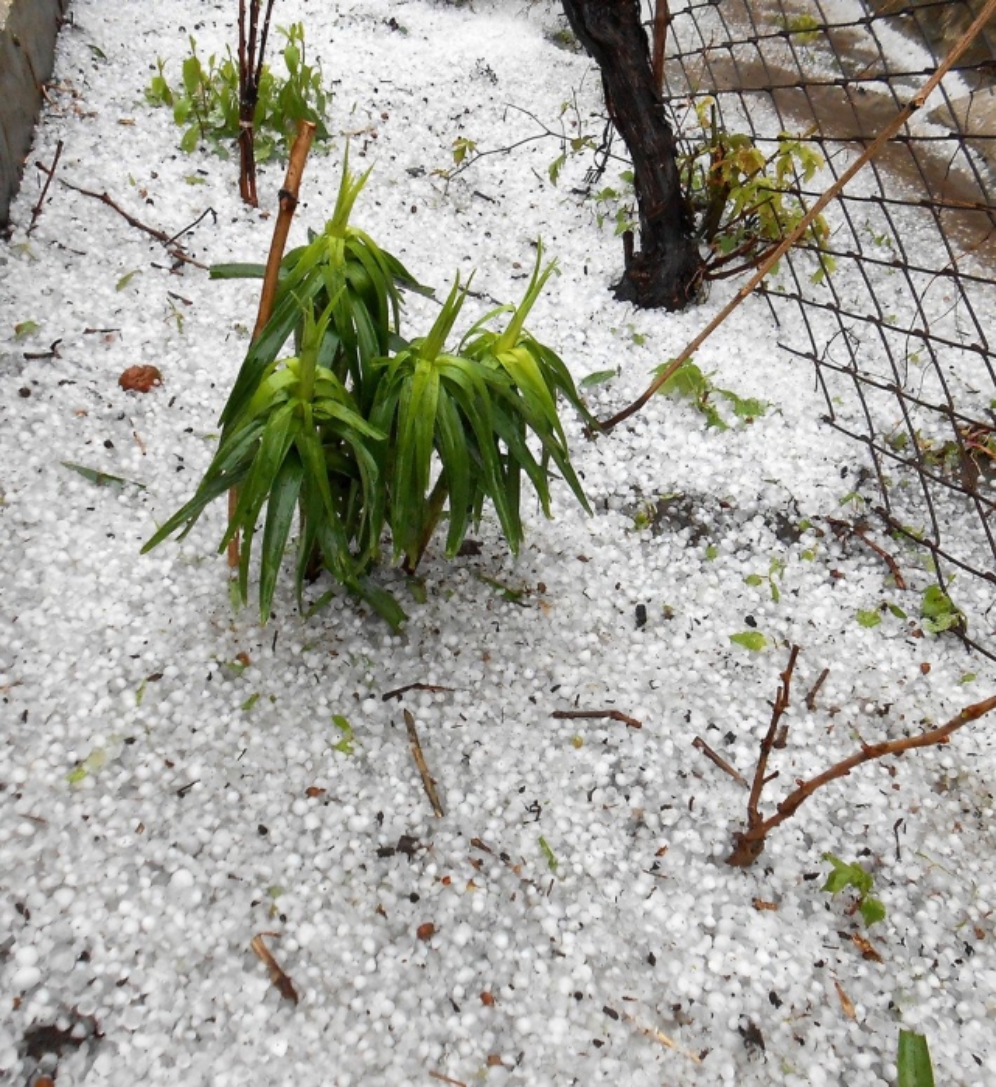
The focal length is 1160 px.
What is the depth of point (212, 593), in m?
1.239
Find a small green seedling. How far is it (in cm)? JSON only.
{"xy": [222, 100], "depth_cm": 177.4}
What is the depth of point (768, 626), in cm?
133.6
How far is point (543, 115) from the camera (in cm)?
212.6
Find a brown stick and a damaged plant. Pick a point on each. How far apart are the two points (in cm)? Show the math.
Brown stick: pixel (275, 270), depth ≈ 106.1 cm
Damaged plant: pixel (376, 423), depth ≈ 104.4 cm
Difference across the image ≈ 17.0 cm
Depth difference = 106.1 - 104.4 = 1.7 cm
Straight-line distance = √(difference across the image² + depth difference²) = √(17.0² + 1.7²) = 17.1 cm
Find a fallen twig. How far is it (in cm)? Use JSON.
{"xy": [131, 219], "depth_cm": 159.1}
